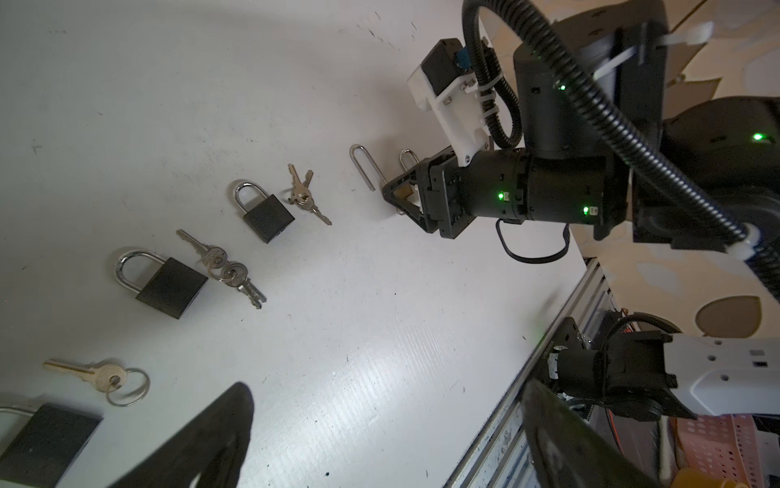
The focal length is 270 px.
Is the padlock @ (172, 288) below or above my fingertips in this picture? Above
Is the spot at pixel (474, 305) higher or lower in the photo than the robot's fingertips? Higher
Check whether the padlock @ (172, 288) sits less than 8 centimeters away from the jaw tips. No
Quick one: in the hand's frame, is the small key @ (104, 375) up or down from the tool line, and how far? Down: 5.6 centimeters
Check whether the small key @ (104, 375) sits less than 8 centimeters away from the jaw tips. No
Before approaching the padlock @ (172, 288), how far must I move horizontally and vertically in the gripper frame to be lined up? Left: 14.9 centimeters and down: 2.3 centimeters
